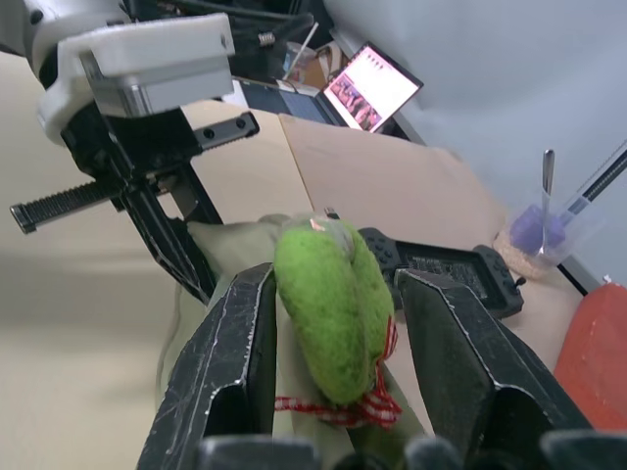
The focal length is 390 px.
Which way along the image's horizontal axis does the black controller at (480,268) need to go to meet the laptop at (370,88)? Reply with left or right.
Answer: Left.
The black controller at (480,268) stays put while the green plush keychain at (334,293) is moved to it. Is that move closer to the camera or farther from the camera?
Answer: Farther.
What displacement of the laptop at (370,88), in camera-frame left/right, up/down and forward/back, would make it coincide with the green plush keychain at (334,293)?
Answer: Left 156 mm, down 407 mm, back 944 mm.
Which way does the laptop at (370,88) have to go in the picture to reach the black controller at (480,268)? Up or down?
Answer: Down.
